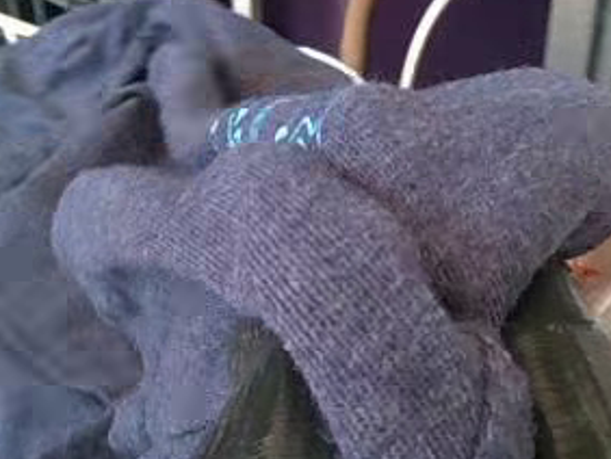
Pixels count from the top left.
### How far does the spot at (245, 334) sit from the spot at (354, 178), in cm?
~1.7 centimeters

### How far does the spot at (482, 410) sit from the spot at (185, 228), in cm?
~3.4 centimeters

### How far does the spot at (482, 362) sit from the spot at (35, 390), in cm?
~19.5 centimeters

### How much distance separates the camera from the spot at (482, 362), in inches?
~2.5 inches

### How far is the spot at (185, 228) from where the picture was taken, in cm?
~8.2 centimeters

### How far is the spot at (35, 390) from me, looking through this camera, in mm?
~237 millimeters

